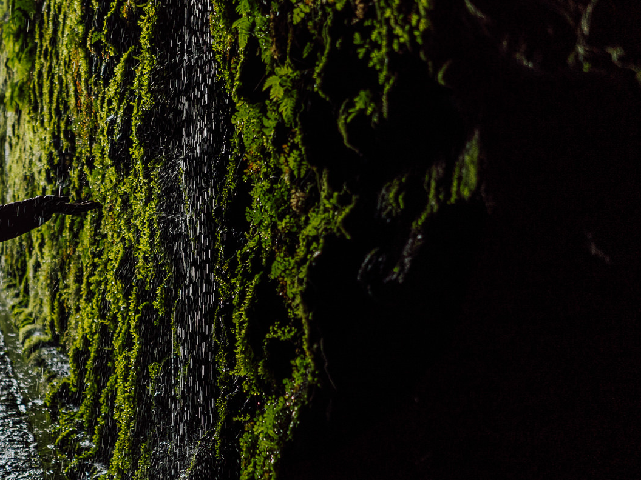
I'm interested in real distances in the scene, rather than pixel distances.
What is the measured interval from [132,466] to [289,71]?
5.80 ft

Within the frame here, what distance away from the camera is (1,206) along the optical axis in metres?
2.28

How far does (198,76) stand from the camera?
2006mm

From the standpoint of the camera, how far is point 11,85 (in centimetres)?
661

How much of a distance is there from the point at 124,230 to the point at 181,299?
31.1 inches

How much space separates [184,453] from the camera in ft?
6.60

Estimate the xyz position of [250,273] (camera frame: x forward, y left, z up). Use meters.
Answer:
(1.63, 0.18, -0.08)

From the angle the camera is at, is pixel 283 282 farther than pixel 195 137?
No

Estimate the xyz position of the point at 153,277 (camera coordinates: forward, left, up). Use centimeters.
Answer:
(239, 62, -14)

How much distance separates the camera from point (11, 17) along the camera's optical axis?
225 inches

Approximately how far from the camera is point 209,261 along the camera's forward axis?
1.90m

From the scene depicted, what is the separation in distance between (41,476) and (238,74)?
2509 millimetres

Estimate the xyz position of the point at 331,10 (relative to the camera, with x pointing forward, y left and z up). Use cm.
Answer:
(128, -2, 45)

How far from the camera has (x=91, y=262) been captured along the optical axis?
10.9 ft

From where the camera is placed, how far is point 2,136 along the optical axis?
8.76 meters

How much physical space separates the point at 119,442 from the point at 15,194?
470 centimetres

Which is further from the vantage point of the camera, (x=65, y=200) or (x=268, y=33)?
(x=65, y=200)

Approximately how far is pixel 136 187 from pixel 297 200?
4.50 ft

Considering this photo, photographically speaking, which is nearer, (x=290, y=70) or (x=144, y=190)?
(x=290, y=70)

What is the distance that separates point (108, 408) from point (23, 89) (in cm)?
423

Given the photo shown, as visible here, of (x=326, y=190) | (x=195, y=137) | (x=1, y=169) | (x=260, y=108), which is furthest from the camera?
(x=1, y=169)

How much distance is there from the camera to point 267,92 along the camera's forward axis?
1564 mm

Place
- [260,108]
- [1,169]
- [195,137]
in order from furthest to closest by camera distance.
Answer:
[1,169] → [195,137] → [260,108]
